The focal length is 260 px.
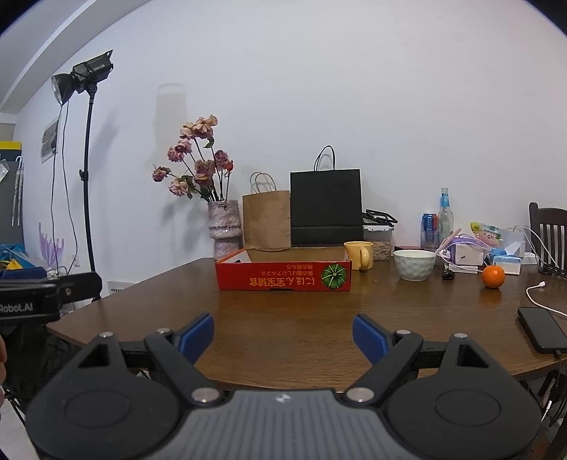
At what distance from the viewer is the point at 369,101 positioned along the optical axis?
0.887 metres

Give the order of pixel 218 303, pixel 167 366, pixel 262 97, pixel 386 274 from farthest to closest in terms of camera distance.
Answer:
pixel 262 97 > pixel 386 274 > pixel 218 303 > pixel 167 366

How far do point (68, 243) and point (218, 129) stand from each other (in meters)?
1.452

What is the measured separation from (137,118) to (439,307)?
1570mm

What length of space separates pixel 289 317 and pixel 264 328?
0.061m

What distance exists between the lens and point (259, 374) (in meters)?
0.302

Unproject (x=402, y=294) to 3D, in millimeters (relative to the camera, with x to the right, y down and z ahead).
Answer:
(262, 86, 543)

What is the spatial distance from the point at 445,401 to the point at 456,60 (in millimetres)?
1341

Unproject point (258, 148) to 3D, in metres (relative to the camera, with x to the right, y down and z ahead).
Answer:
(-0.109, -0.448, 1.031)

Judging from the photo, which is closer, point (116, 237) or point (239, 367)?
point (239, 367)

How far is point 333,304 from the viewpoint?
1.712 feet

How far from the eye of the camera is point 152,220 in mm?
1225

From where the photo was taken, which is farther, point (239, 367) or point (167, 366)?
point (239, 367)

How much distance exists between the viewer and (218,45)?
3.188ft

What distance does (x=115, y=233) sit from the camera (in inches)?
51.41

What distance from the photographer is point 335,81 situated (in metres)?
0.901

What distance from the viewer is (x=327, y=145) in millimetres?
966

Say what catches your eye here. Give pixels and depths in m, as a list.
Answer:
- yellow mug (359, 255): 0.771 m
- shallow red cardboard box (284, 280): 0.614 m
- brown paper bag (267, 219): 1.014 m
- orange (493, 277): 0.489 m
- black bag (326, 209): 0.907 m
- light stand (85, 170): 0.872 m
